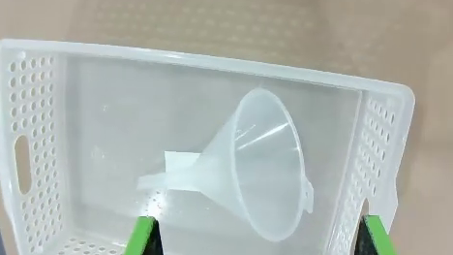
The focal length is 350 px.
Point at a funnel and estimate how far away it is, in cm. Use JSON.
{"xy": [260, 165], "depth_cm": 28.6}
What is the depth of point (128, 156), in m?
0.300
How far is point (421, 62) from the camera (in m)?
0.247
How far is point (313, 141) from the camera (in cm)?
27.5
